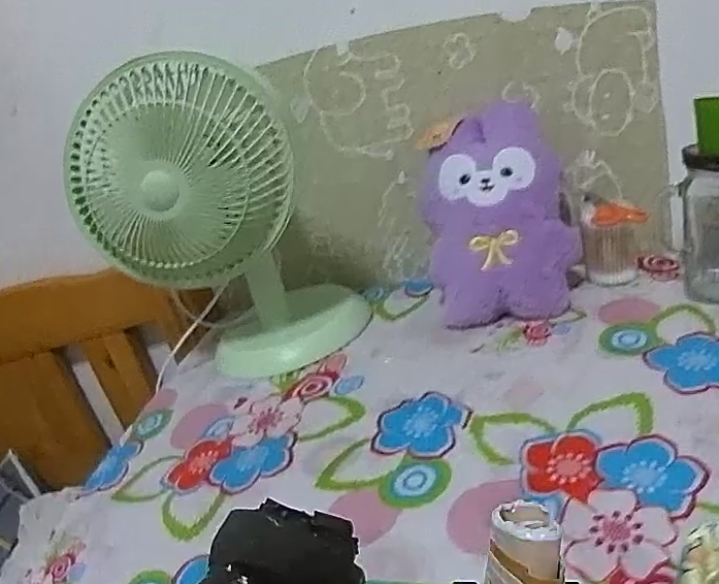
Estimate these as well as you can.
pixel 424,251 depth from viewpoint ... 729 millimeters.
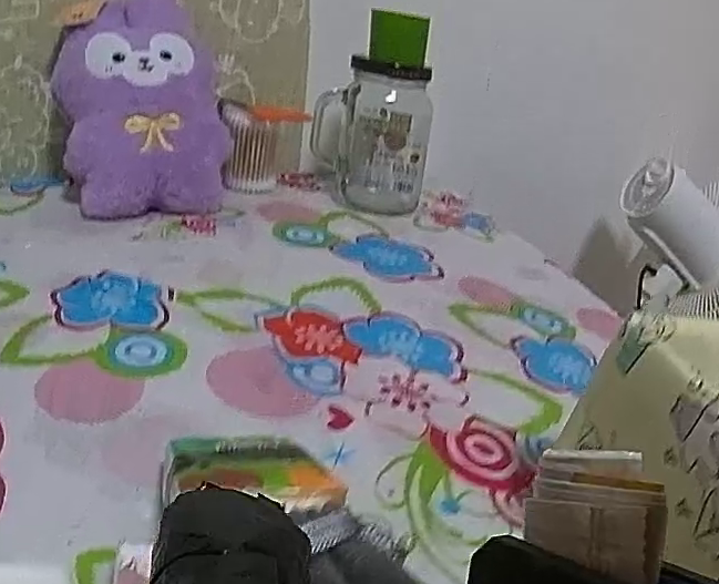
pixel 326,180 depth from viewpoint ... 706 millimeters.
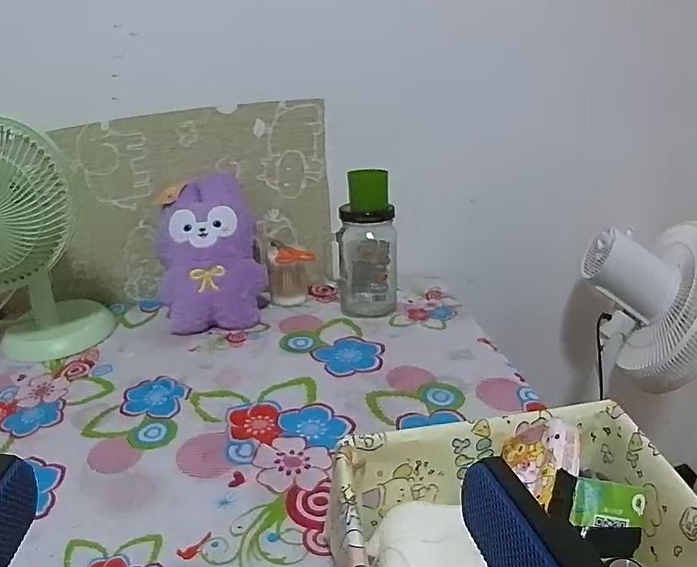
pixel 216,28 depth from viewpoint ... 656 millimeters.
